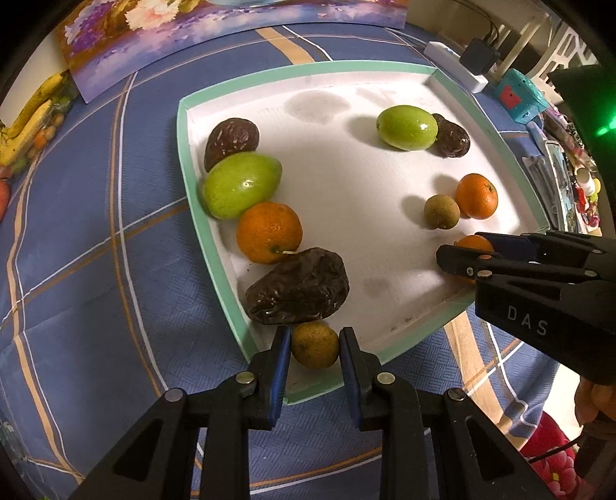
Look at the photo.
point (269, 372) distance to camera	3 inches
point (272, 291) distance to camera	5 inches
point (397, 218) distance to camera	6 inches
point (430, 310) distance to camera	6 inches
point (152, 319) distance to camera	5 inches
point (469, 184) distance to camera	6 inches
